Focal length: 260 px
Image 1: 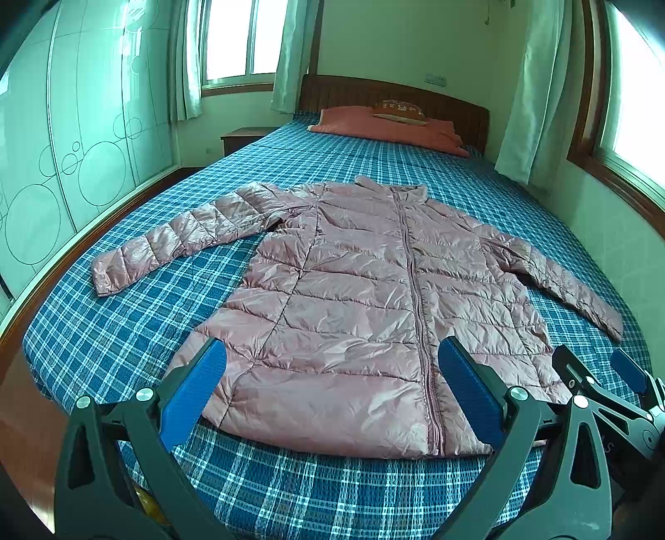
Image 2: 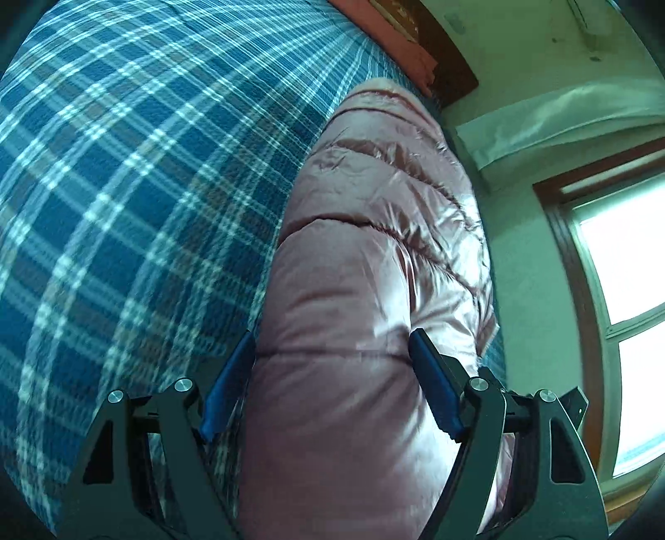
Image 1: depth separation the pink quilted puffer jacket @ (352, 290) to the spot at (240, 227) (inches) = 4
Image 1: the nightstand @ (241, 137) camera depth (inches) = 65
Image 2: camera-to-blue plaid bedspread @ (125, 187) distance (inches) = 4
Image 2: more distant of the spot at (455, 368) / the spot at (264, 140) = spot at (264, 140)
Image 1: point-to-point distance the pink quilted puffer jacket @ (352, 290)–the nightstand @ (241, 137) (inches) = 71
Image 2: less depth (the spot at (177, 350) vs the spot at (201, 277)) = spot at (177, 350)
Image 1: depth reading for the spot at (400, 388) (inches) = 9
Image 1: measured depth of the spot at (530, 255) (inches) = 18
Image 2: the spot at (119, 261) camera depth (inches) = 3
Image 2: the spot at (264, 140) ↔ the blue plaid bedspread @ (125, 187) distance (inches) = 5
